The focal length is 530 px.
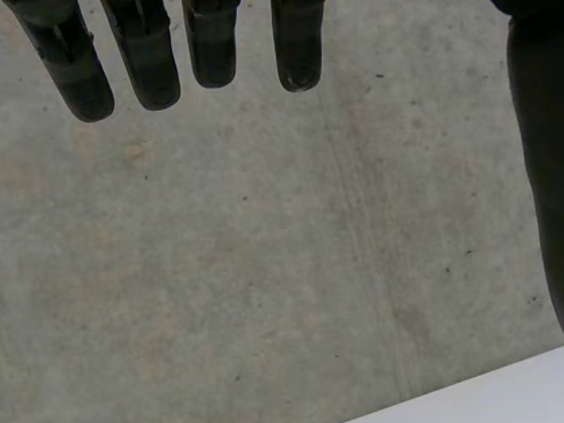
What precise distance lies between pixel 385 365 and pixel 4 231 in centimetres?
50.4

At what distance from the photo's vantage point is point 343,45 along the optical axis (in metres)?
0.699

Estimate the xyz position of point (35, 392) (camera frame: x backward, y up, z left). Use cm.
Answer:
(-64.1, -22.1, 29.9)

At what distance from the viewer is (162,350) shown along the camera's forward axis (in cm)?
65.7

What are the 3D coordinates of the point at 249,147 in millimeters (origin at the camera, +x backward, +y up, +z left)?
(-680, 80, 40)

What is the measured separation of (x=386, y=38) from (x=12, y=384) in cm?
63.9

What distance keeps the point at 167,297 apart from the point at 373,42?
0.421m

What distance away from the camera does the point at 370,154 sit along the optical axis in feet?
2.283

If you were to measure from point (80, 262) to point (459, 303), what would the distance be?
0.493 m

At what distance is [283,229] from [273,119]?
0.462 ft

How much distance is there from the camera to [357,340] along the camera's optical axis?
683mm

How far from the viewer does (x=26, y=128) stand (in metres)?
0.656

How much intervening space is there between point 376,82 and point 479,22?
6.68 inches

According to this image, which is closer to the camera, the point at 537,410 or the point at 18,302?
the point at 537,410

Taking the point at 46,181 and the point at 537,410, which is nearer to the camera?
the point at 537,410

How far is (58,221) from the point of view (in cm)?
65.4

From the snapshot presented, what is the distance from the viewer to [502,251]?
27.90 inches

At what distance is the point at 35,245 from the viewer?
65.0 centimetres

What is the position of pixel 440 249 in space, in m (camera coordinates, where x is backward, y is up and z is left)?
(-0.700, -0.052, -0.214)

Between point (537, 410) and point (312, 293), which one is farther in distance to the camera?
point (312, 293)

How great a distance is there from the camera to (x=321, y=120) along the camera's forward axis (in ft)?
2.268
